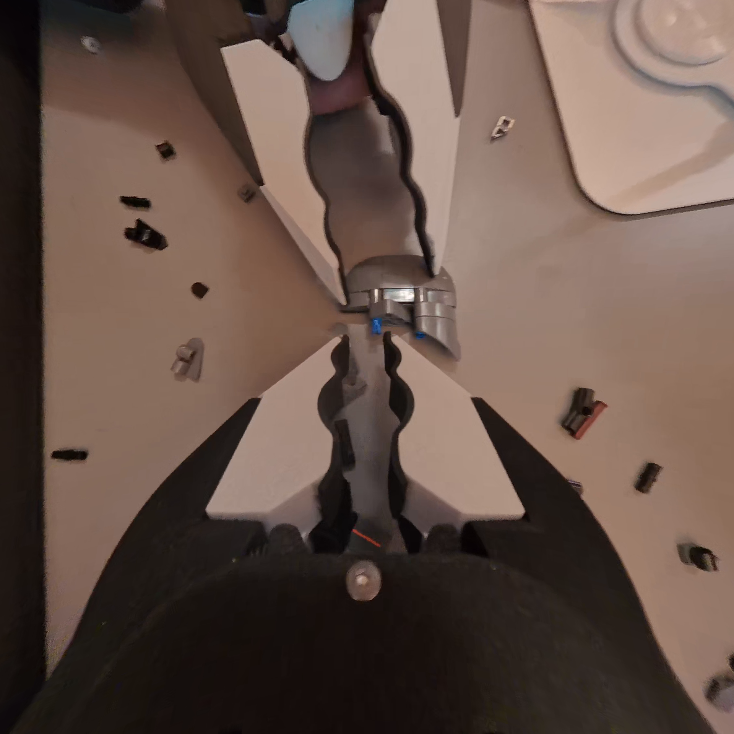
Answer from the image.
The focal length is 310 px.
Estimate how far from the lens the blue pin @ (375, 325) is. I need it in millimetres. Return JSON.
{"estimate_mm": 162}
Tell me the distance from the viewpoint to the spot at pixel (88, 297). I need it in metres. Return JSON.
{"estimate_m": 0.183}
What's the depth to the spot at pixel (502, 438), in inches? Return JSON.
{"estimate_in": 3.2}
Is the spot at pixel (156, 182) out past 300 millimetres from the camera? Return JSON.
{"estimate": false}
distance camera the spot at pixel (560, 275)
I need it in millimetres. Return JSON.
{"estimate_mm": 177}
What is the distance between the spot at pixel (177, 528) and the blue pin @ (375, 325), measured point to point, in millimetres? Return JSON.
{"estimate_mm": 123}
